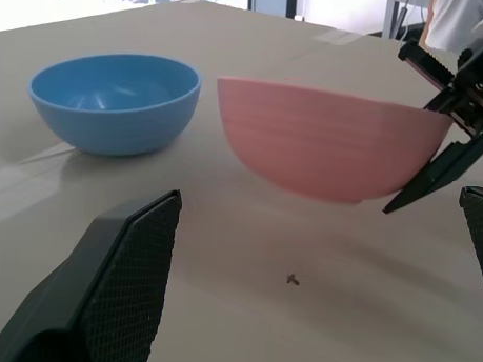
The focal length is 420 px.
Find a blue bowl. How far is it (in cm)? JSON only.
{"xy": [116, 101], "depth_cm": 39.8}
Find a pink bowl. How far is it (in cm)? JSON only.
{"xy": [326, 138], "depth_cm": 19.4}
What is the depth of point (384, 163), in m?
0.20
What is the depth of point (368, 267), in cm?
24.6
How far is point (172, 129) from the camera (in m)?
0.33
